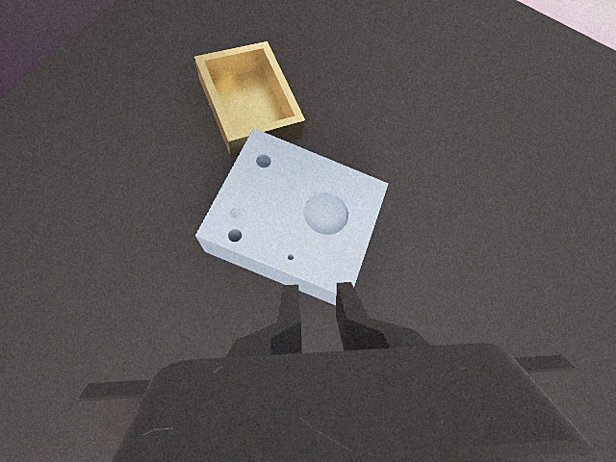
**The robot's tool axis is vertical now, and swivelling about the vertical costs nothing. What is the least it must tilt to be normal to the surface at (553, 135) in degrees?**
0°

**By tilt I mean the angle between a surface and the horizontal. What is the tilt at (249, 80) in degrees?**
0°

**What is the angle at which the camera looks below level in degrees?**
70°

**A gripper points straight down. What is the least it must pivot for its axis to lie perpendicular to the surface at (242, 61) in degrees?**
90°

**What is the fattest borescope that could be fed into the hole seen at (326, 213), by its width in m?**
0.04 metres

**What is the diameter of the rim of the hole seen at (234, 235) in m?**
0.01 metres

